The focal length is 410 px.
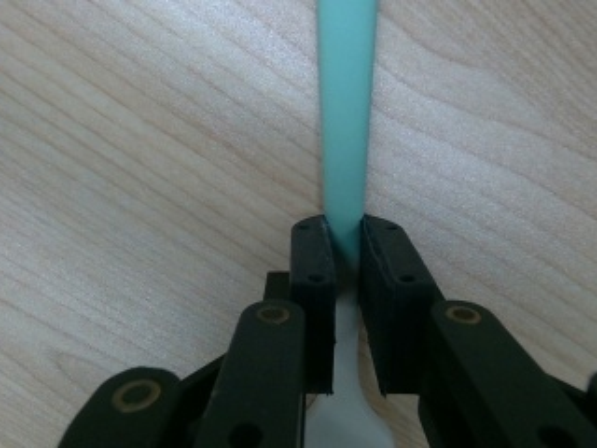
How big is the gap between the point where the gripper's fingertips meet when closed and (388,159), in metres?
0.03

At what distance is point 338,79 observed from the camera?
0.08 m

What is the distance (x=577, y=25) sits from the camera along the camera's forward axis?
97 millimetres

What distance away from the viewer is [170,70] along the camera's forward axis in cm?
10.3

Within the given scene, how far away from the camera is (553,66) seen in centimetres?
9.9

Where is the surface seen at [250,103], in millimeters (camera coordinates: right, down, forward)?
(-12, -31, 104)

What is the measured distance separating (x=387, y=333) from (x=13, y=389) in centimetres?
11.5

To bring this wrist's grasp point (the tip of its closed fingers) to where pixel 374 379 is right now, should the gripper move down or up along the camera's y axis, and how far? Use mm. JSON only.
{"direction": "down", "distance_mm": 30}

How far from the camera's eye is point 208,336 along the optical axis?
11.6cm

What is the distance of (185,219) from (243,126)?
0.097ft

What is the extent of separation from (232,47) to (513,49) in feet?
0.23

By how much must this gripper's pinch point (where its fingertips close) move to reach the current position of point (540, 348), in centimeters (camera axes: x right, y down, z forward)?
(5.7, 2.7, 0.1)

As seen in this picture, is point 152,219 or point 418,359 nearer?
point 418,359

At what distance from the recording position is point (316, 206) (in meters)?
0.10

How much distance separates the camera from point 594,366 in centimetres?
11.3

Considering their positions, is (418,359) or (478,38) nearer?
(418,359)

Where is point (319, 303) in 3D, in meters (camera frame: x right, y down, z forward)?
(0.004, 0.015, 0.074)

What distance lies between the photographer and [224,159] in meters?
0.11

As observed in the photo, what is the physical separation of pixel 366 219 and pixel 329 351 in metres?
0.03

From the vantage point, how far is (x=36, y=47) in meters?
0.10

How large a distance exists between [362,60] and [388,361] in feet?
0.20

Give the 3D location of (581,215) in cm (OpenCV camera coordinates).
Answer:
(7.5, -0.2, 10.5)

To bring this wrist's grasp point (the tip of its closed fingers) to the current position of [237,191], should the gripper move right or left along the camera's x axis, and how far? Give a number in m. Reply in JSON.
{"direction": "left", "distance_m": 0.028}

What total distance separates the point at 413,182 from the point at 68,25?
9.6 centimetres
